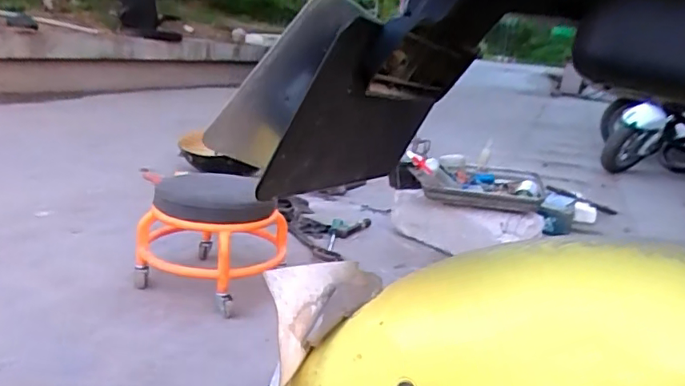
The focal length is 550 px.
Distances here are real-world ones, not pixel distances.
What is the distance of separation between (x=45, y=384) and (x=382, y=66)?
937 millimetres

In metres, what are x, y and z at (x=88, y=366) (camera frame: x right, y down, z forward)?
(-0.445, 0.303, 0.960)

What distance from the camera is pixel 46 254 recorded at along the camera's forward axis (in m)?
1.522

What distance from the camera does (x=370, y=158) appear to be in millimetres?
330

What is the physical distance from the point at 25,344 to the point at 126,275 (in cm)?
32.6

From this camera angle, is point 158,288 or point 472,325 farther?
point 158,288

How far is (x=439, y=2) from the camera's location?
0.787 feet

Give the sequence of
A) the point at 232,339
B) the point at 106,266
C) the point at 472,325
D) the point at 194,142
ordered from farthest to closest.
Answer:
the point at 194,142
the point at 106,266
the point at 232,339
the point at 472,325

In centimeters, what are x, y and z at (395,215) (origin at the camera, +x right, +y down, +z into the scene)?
(18.7, 7.7, 192.4)

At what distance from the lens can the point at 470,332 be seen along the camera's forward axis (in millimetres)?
264

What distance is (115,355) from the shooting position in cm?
101.1

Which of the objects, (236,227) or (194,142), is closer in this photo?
(236,227)

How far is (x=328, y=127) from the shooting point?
25.9 cm

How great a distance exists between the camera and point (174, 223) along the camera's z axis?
124.6 cm

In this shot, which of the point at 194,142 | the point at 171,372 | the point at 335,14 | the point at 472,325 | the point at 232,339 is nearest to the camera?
the point at 335,14

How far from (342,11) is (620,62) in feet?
0.345

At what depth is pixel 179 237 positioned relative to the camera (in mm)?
1511

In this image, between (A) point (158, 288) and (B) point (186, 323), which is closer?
(B) point (186, 323)

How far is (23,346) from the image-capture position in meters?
1.001

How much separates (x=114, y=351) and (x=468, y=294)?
933 millimetres

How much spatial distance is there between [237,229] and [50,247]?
0.690 m

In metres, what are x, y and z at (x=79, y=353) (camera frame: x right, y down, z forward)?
(-0.478, 0.292, 0.998)

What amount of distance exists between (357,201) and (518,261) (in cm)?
198.7
